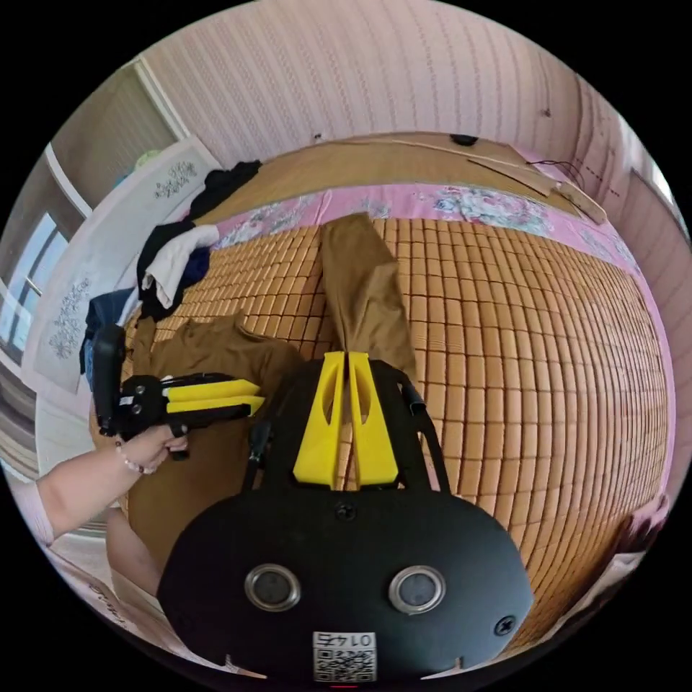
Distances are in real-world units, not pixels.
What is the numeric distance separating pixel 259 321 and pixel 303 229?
243mm

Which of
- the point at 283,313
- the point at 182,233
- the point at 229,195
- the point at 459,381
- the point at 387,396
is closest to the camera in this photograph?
the point at 387,396

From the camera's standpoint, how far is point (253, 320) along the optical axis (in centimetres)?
32.0

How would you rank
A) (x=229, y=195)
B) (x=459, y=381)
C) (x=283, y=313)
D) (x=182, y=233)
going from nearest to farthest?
(x=459, y=381), (x=283, y=313), (x=182, y=233), (x=229, y=195)

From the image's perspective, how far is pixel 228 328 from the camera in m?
0.33

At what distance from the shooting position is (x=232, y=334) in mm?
323

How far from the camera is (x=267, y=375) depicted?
270 millimetres

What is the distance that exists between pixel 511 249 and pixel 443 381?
292mm

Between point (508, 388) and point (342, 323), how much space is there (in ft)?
0.72

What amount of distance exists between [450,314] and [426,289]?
0.170 feet

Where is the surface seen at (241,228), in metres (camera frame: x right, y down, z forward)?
(-0.322, -0.386, 0.505)

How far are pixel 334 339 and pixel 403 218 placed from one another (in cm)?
29.5

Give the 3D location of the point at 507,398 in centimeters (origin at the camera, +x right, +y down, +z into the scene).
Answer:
(18.8, 5.2, 18.6)

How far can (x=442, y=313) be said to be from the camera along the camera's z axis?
247 millimetres

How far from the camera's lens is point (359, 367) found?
104mm

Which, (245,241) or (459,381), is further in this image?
(245,241)

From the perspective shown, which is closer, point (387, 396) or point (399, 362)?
point (387, 396)

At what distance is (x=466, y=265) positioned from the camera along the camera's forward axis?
0.879 ft

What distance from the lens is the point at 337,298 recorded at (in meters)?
0.28

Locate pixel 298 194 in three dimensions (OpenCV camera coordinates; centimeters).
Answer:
(-14.5, -48.8, 50.3)

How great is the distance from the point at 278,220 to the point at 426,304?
1.490 ft

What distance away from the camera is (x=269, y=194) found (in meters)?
0.57

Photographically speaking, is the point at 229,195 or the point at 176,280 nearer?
the point at 176,280
